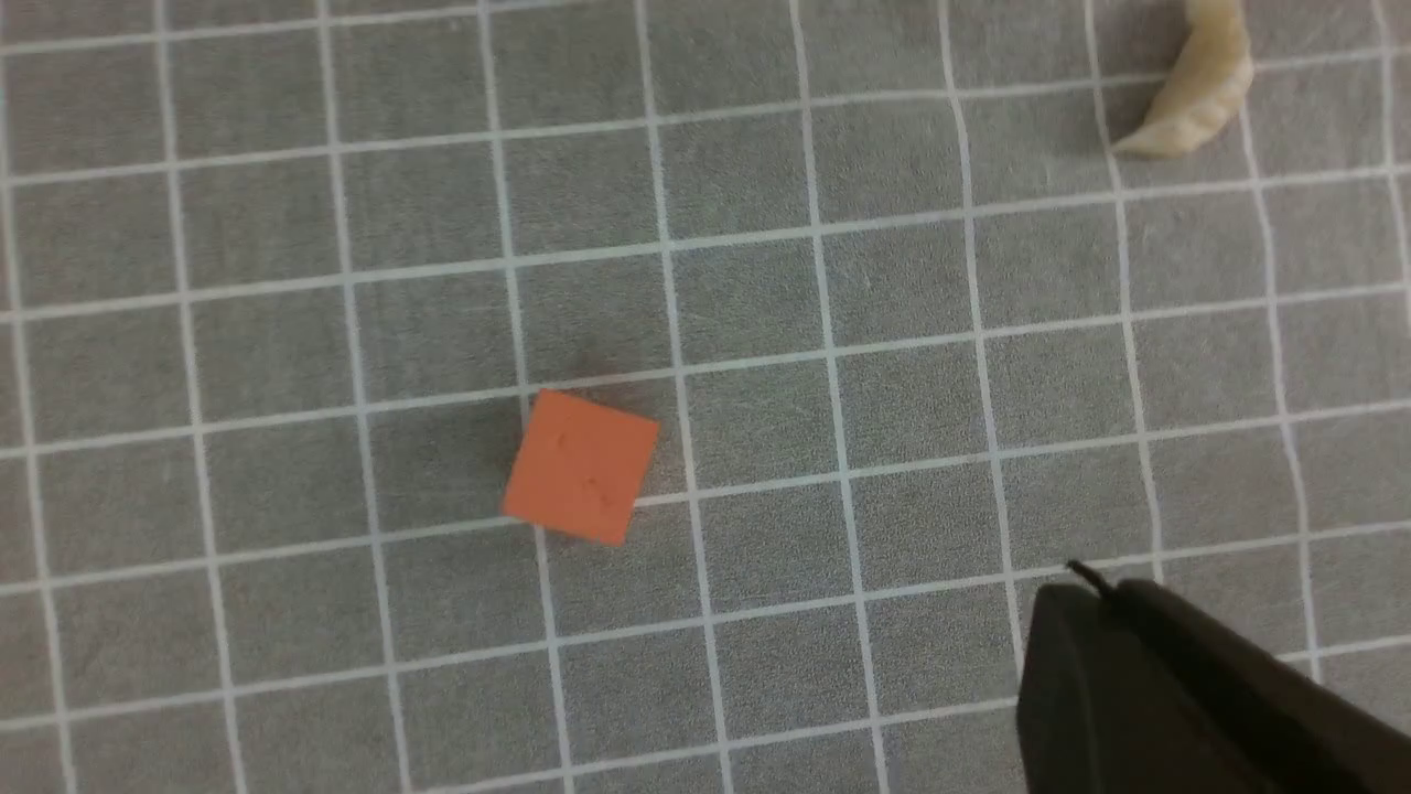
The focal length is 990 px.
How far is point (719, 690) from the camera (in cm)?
31.3
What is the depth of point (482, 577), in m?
0.308
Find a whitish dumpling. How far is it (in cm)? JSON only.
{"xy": [1195, 87], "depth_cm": 31.7}
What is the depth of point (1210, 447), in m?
0.330
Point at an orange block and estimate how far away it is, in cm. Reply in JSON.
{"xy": [580, 467], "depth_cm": 27.7}
